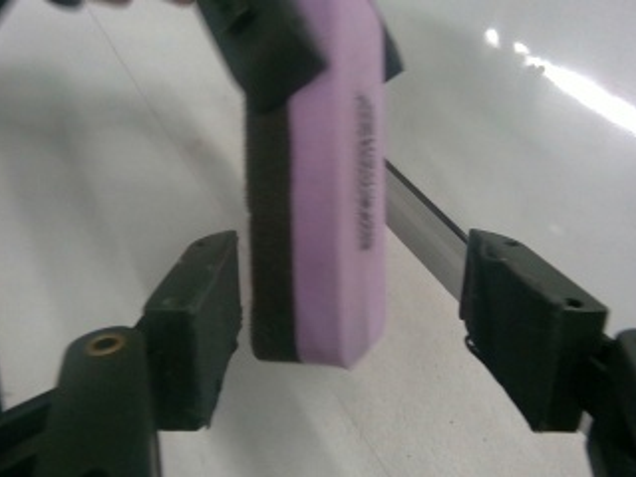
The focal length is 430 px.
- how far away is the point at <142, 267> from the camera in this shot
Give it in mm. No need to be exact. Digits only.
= 205
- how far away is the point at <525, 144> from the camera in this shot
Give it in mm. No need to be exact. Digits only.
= 195
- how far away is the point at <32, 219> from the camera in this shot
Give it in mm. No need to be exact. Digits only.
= 217
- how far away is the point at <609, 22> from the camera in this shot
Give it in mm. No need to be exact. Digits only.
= 184
